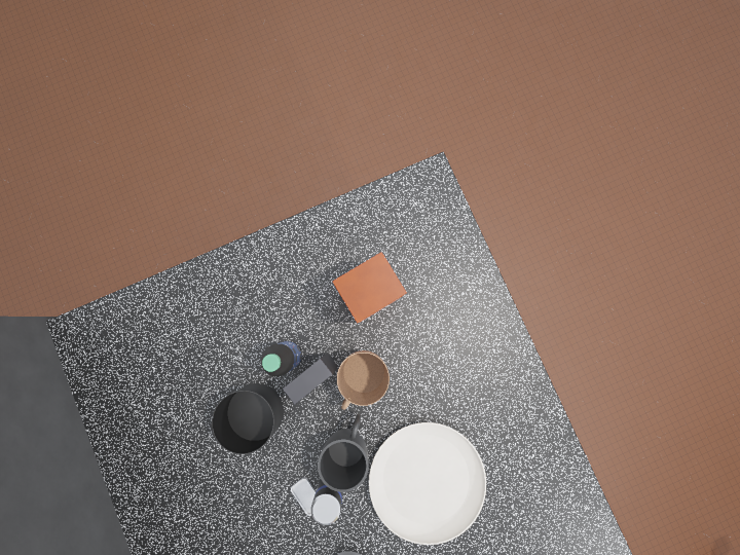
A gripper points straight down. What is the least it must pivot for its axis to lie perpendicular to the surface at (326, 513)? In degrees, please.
0
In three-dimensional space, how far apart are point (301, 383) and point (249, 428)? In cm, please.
22
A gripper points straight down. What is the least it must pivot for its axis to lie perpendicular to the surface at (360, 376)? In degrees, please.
0
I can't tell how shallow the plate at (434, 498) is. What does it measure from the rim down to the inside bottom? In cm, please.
2
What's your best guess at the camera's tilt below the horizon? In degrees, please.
85
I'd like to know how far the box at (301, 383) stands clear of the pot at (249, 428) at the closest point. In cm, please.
5
